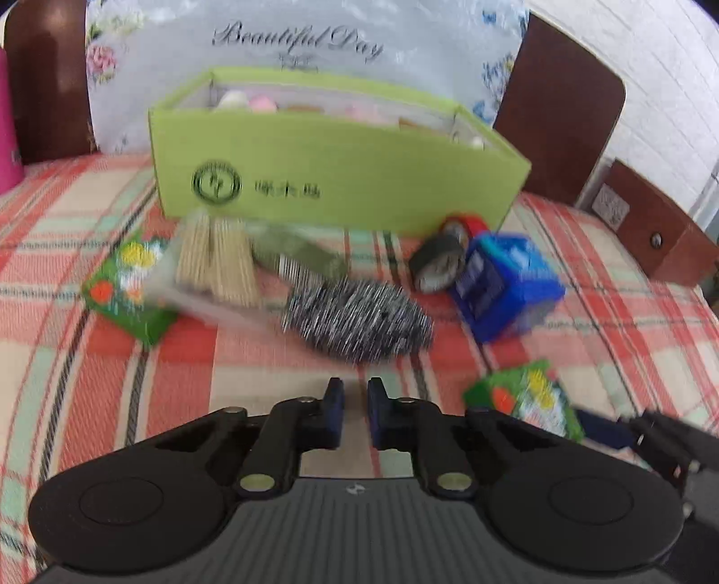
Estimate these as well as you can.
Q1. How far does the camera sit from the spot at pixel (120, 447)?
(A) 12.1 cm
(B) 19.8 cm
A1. (A)

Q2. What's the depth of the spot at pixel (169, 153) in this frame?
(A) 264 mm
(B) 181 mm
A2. (B)

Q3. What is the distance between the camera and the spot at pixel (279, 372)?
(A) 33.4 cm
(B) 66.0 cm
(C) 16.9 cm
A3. (C)

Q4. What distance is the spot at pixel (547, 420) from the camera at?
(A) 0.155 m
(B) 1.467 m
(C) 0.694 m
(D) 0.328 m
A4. (A)

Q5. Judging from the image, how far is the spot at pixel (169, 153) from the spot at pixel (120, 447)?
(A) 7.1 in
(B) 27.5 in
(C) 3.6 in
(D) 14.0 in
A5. (A)

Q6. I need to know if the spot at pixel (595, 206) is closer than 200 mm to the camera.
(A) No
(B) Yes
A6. (A)

